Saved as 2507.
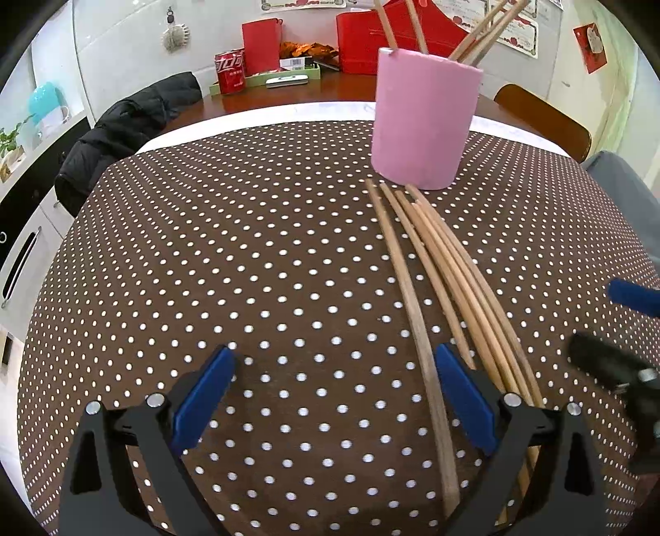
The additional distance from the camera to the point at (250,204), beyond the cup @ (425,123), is 3.2cm.
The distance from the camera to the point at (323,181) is 19.4cm.
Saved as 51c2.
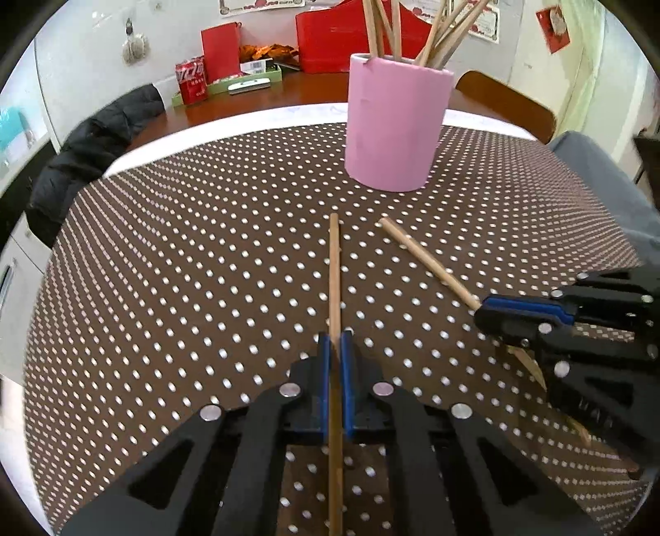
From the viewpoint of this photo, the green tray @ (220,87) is 43.8cm away.
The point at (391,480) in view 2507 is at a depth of 8.0cm.
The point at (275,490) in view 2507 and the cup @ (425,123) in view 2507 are 22.7cm apart.
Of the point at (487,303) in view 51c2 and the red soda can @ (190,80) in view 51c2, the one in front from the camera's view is the point at (487,303) in view 51c2.
